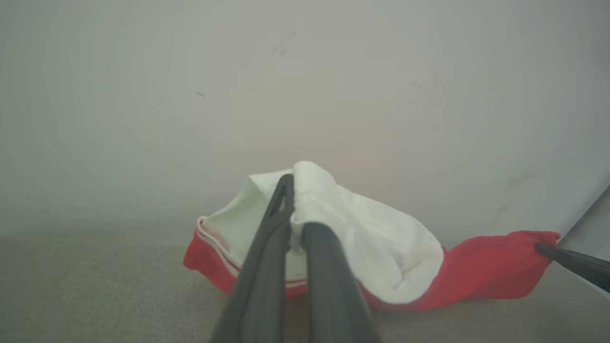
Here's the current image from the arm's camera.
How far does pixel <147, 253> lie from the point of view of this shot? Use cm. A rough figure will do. 28cm
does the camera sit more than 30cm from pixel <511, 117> Yes
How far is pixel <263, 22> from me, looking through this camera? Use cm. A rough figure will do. 35cm
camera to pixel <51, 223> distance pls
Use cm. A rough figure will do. 41cm
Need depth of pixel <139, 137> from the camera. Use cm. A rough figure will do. 39cm
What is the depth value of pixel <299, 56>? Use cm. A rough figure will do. 38cm
